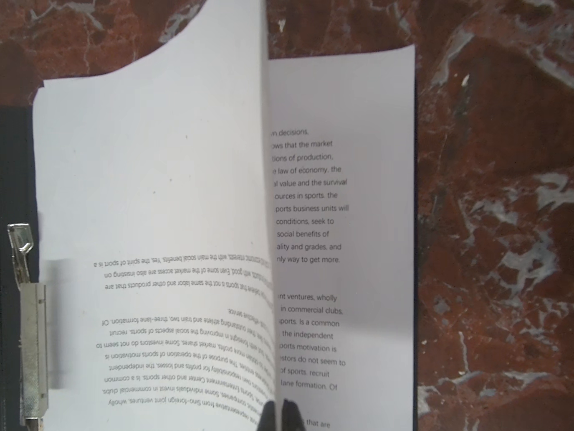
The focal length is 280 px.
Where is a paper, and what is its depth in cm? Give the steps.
Location: (341, 100)
Opposite edges: (275, 275), (412, 274)
Span in pixels = sqrt((412 - 275)^2 + (275 - 274)^2) = 137 px
True span: about 7.2 cm
Depth = focal length * true span / span in pixels = 280 * 7.2 / 137 = 14.7 cm
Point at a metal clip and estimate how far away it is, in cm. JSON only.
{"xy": [32, 291], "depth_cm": 15.1}
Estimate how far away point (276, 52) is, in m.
0.16
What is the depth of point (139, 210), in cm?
16.3
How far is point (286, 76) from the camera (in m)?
0.16
